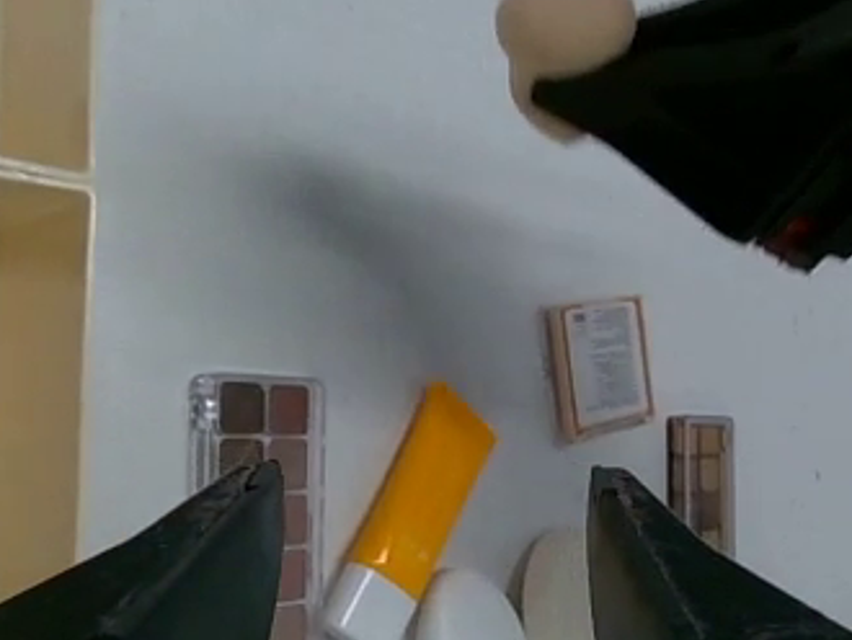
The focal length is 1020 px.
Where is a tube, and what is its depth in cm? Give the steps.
Position in the image: (393, 561)
Endpoints: (372, 504), (449, 540)
Span in pixels = sqrt((449 - 372)**2 + (540 - 504)**2) = 85 px
Real span ~ 3.7 cm
Depth = focal length * real span / span in pixels = 1020 * 3.7 / 85 = 44.4 cm
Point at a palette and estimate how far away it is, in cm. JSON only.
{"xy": [249, 419], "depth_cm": 37.9}
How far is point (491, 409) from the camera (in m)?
0.472
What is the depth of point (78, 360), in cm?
27.0
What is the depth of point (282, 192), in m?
0.398
